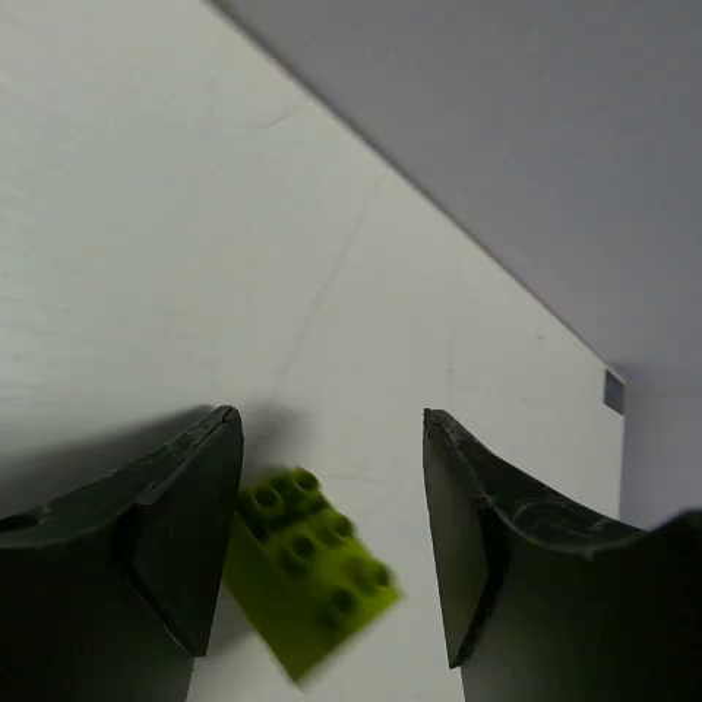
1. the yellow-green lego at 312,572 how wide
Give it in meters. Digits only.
0.043
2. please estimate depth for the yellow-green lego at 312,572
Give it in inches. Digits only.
5.3
